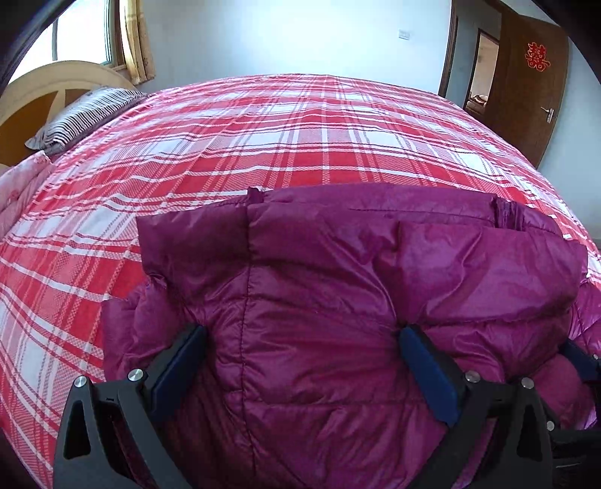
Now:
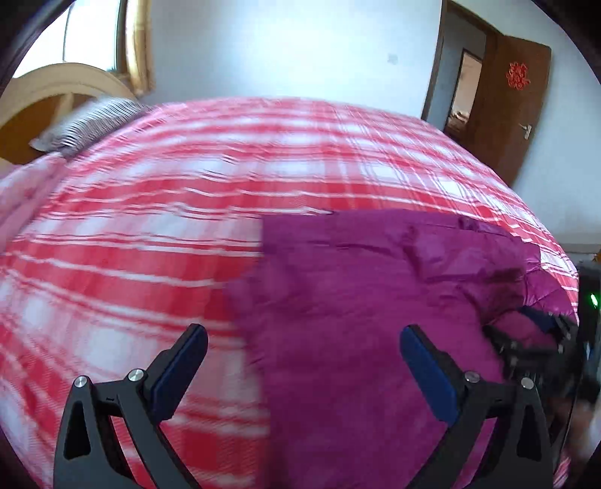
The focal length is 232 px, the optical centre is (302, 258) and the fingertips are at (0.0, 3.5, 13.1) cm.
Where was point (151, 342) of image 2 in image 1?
[54, 363]
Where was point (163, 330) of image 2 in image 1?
[63, 350]
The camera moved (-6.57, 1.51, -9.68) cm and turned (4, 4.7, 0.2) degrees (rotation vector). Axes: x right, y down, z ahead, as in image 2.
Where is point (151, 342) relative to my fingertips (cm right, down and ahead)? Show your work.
Same point in image 1: (54, 363)
Lens distortion: too large to triangulate
Depth ≈ 15.4 cm
Right of the camera ≈ -12.6 cm
Down from the camera ≈ 7.0 cm
From the fingertips = (right, down, depth) - fingertips = (-12.6, 7.0, 15.4) - (0.0, 3.5, 13.1) = (-12.6, 3.5, 2.3) cm
Is that point where the fingertips would close? no
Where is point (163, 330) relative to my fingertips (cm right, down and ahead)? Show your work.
Same point in image 1: (63, 350)
Lens distortion: too large to triangulate
Depth ≈ 16.4 cm
Right of the camera ≈ -11.8 cm
Down from the camera ≈ 6.1 cm
From the fingertips = (right, down, depth) - fingertips = (-11.8, 6.1, 16.4) - (0.0, 3.5, 13.1) = (-11.8, 2.6, 3.3) cm
Is that point where the fingertips would close? no
